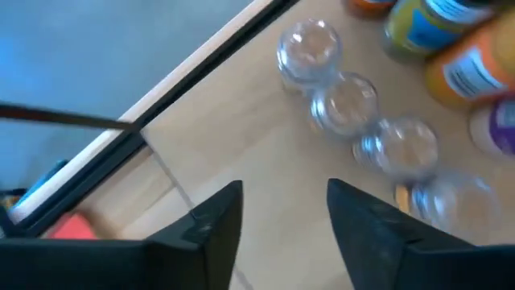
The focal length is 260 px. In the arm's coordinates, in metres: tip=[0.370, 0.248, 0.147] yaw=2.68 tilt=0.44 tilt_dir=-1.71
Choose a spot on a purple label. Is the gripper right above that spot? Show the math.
Purple label: at (503, 111)
Where the gripper would land: (291, 179)
Error right in the picture ≈ 0.134 m
Error up in the picture ≈ 0.044 m
Picture right, in the arm's axes = (cos(yaw), sin(yaw)) = (cos(2.68), sin(2.68)) = (-0.895, 0.445)
Picture up, in the arm's axes = (-sin(yaw), cos(yaw)) = (-0.445, -0.895)
Move = error right * picture right + error up * picture up = 0.134 * (-0.895, 0.445) + 0.044 * (-0.445, -0.895) = (-0.140, 0.020) m
Target = tip + move = (0.370, 0.248) + (-0.140, 0.020) = (0.230, 0.268) m
Length of the move = sqrt((-0.140)^2 + 0.020^2) = 0.141 m
Lined up (within 0.02 m)? 0.141 >= 0.02, so no
